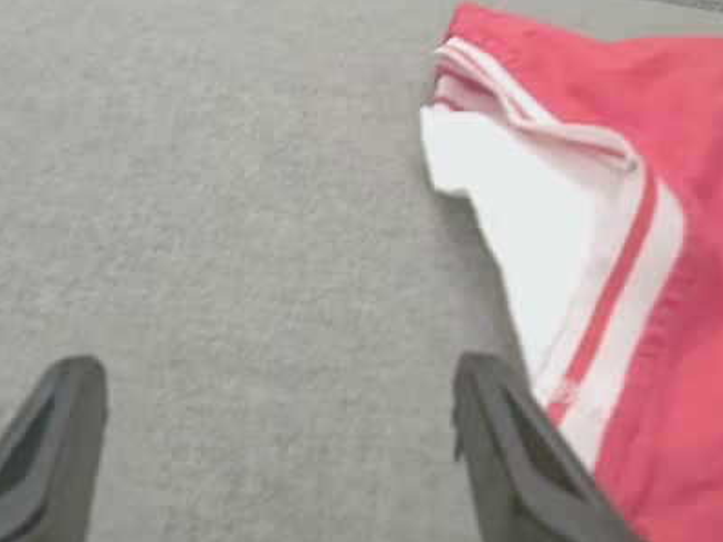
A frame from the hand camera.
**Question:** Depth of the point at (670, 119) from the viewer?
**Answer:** around 241 mm

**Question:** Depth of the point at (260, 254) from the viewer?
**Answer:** around 208 mm

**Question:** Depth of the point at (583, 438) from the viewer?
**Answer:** around 163 mm

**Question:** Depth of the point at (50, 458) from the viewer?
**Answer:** around 83 mm

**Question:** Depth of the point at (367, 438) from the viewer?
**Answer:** around 173 mm

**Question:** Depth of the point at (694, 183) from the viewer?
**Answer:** around 223 mm

